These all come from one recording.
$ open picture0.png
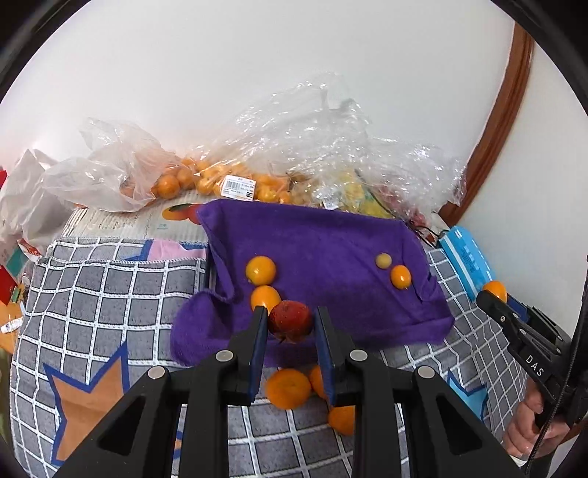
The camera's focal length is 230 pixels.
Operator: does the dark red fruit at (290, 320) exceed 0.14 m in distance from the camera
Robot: no
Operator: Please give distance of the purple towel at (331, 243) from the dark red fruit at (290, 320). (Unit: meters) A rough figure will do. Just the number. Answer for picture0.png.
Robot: 0.25
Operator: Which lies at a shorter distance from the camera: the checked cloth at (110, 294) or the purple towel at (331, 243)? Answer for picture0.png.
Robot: checked cloth
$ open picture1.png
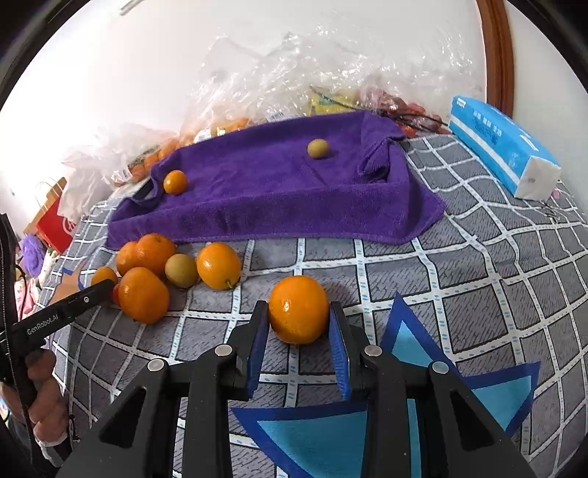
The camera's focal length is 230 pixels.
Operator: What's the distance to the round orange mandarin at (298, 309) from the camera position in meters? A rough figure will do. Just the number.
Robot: 0.10
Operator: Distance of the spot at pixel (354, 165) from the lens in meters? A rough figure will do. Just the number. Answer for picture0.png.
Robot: 0.37
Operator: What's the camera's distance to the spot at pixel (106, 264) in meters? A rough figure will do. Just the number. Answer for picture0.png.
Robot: 0.22
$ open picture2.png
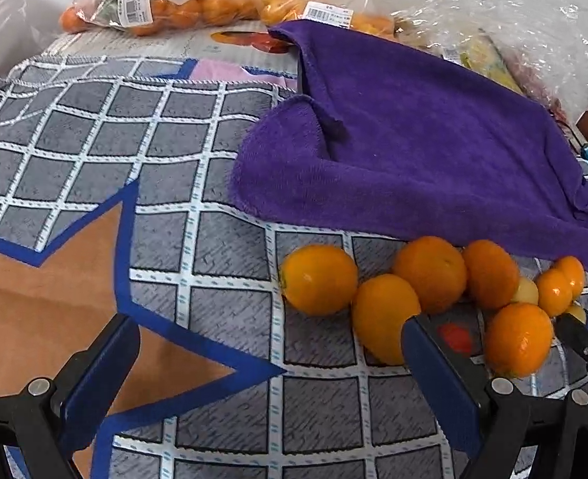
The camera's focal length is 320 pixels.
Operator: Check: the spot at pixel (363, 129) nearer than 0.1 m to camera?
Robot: no
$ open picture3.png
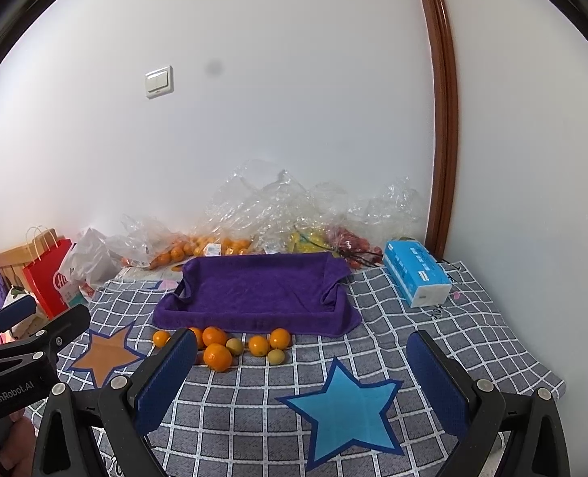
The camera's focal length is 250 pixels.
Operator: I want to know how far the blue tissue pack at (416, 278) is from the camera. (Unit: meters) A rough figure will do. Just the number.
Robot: 0.41
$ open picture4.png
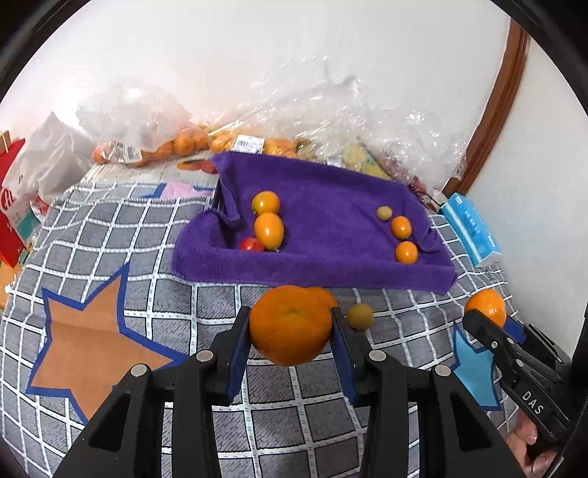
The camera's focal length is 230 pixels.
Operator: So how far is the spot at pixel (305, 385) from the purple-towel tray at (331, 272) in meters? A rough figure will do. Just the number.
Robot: 0.11
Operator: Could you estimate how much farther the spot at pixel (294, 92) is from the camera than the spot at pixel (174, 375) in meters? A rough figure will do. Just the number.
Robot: 0.27
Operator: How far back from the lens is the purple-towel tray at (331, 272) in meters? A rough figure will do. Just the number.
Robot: 0.22
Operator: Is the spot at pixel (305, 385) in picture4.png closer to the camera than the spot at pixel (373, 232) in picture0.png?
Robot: yes
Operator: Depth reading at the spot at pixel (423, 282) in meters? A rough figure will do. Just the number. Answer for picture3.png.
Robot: 0.40
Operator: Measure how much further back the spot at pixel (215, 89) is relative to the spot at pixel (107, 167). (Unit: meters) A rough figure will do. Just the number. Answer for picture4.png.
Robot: 0.05
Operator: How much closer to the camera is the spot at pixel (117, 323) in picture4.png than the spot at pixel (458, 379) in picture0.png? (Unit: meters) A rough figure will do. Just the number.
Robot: 0.07
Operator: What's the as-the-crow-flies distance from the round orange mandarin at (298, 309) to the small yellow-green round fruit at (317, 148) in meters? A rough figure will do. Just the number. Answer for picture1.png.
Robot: 0.20
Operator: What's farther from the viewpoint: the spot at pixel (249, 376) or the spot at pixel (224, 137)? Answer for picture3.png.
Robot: spot at pixel (224, 137)
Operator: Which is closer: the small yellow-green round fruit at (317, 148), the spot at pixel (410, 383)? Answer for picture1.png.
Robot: spot at pixel (410, 383)
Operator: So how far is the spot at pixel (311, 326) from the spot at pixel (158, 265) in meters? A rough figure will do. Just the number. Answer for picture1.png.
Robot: 0.14
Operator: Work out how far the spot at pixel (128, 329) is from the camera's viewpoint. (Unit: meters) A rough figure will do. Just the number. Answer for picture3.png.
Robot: 0.39
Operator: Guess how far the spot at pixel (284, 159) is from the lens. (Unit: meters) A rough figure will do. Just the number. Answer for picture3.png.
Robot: 0.64
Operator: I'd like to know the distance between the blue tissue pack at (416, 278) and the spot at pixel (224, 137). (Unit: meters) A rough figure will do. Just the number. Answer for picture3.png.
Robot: 0.57
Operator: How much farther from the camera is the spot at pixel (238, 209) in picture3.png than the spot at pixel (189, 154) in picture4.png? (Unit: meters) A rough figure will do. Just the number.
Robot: 0.28
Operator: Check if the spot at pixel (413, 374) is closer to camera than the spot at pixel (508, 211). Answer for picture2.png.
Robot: yes
